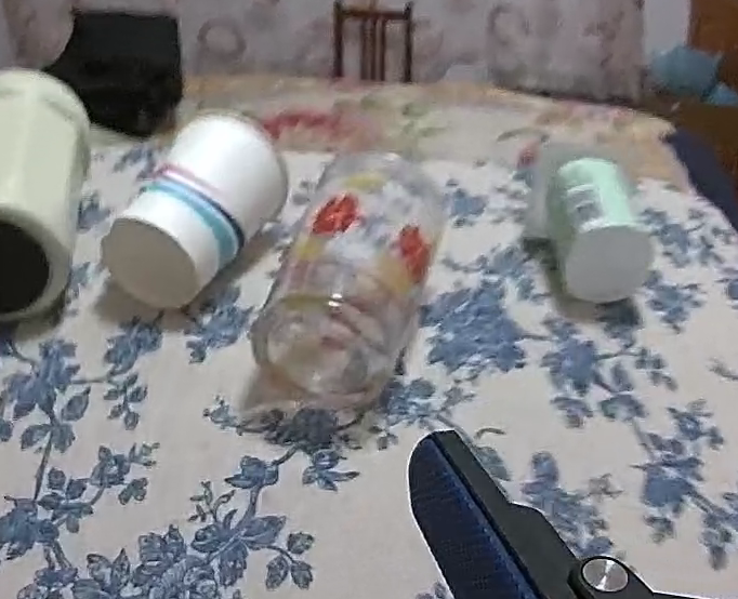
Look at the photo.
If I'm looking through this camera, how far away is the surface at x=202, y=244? around 274 mm
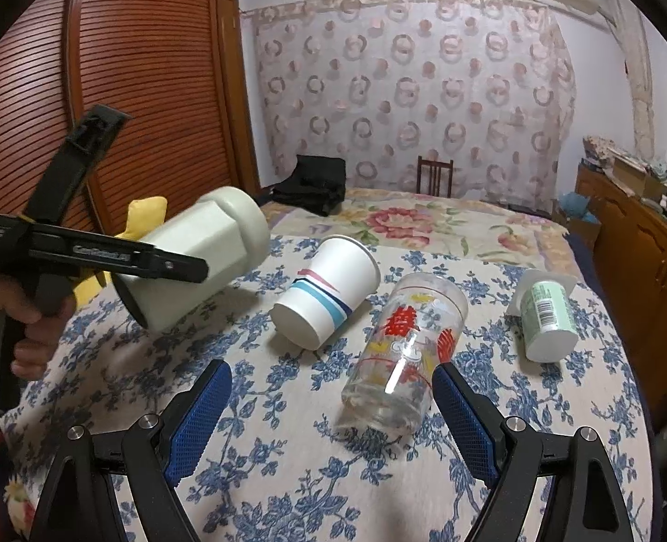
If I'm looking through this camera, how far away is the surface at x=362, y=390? around 148 mm
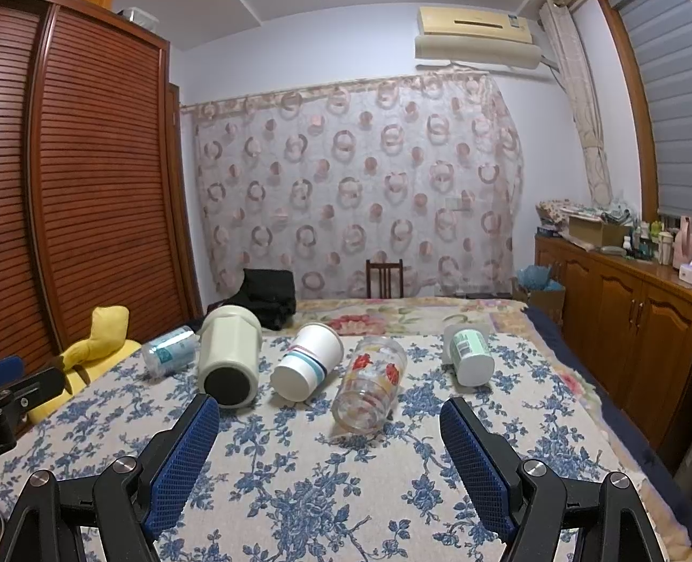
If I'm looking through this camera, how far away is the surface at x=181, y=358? around 426 mm
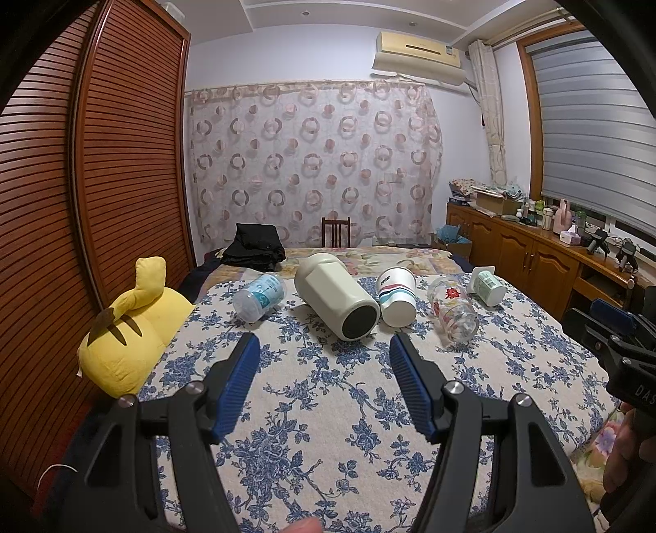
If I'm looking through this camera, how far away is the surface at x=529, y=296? around 1162 mm
